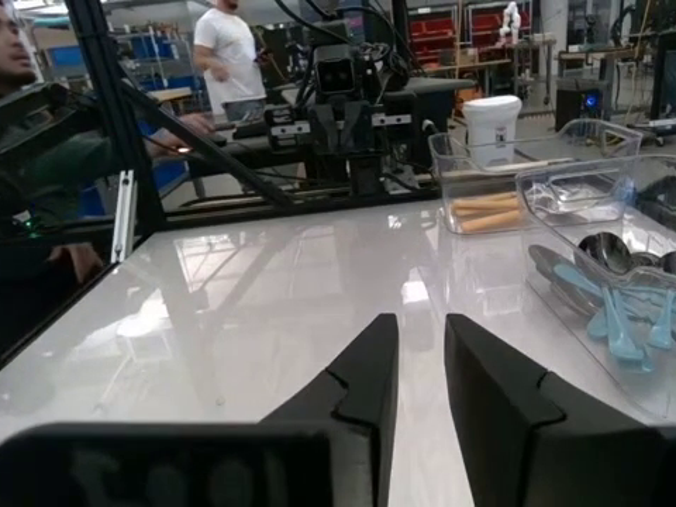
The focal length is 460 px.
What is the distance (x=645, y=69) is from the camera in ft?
13.803

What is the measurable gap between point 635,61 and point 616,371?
5.061m

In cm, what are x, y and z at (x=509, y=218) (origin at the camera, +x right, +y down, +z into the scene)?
(23.4, -4.7, 60.9)

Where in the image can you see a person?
[64, 164]

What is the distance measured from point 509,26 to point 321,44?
4466 millimetres

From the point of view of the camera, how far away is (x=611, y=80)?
4.249 metres

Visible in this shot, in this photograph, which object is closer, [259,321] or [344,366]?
[344,366]

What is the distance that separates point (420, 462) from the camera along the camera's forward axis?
26.7 cm

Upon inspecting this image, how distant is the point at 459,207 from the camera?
662mm

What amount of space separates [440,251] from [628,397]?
0.947 feet

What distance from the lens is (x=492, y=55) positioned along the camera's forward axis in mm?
4378

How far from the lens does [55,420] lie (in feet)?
1.156

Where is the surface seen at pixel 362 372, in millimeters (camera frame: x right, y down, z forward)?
(4, 19, 74)

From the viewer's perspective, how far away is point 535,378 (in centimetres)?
7.1

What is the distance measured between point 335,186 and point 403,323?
1.367ft

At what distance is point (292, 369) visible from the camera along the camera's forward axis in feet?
1.213

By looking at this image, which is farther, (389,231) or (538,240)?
(389,231)

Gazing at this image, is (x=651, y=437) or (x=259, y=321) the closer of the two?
(x=651, y=437)
